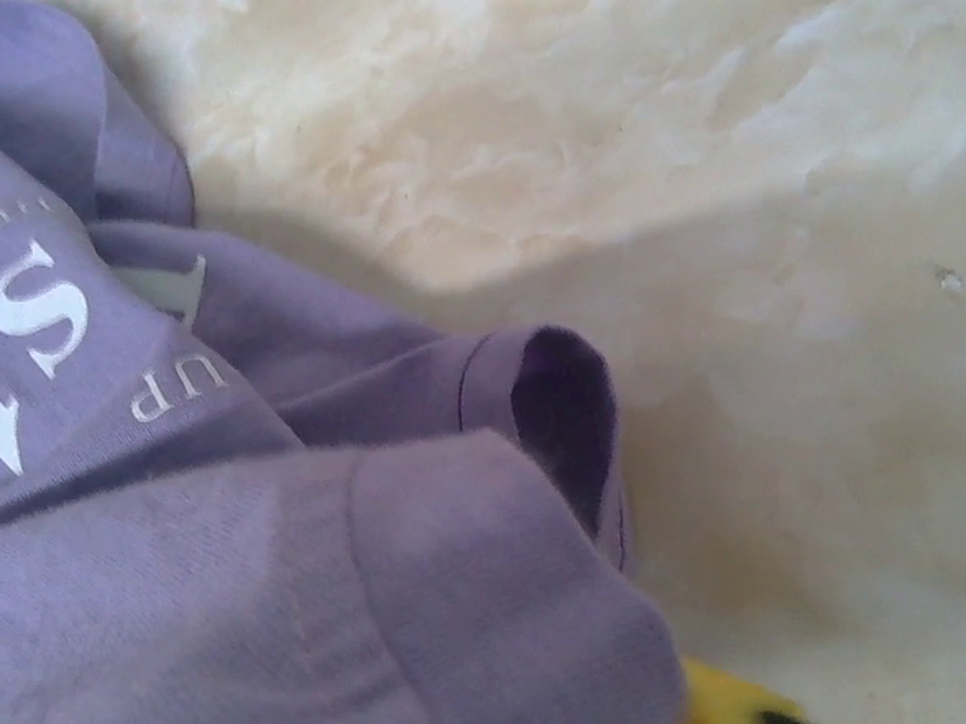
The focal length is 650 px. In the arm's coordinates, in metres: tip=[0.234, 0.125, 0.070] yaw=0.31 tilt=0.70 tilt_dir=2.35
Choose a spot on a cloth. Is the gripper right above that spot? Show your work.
Cloth: at (312, 524)
Spot straight below the gripper: (622, 591)
Offset right in the picture ~ -0.020 m
Offset up in the picture ~ 0.018 m
Picture right, in the arm's axes = (cos(yaw), sin(yaw)) = (cos(0.31), sin(0.31)) = (0.952, 0.305)
Picture up, in the arm's axes = (-sin(yaw), cos(yaw)) = (-0.305, 0.952)
Move = offset right * picture right + offset up * picture up = -0.020 * (0.952, 0.305) + 0.018 * (-0.305, 0.952) = (-0.025, 0.011) m
Target = tip + move = (0.234, 0.125) + (-0.025, 0.011) = (0.209, 0.136) m
Distance to move = sqrt((-0.025)**2 + 0.011**2) = 0.027 m
Lined up (within 0.02 m)? 0.027 >= 0.02, so no
